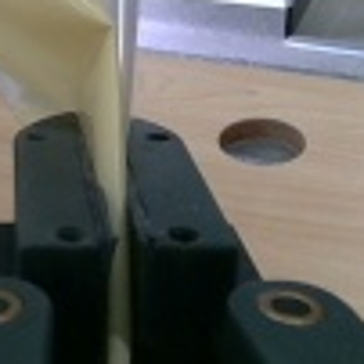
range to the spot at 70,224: 0.081 meters
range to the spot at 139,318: 0.082 meters
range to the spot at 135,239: 0.083 meters
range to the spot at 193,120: 0.505 meters
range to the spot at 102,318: 0.081 meters
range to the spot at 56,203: 0.085 meters
